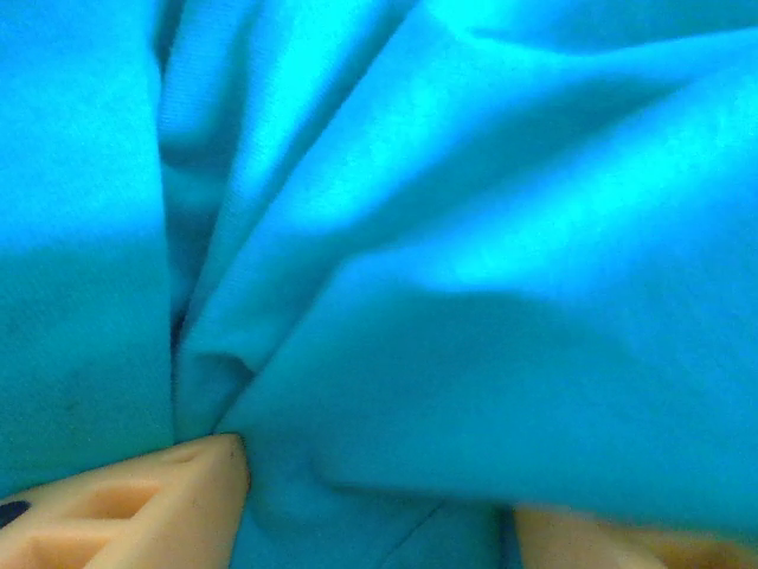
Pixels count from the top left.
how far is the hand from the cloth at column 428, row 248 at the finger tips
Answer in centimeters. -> 4.8 centimeters.
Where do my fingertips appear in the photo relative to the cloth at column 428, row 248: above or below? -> Below.
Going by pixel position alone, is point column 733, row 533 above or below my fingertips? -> Below.
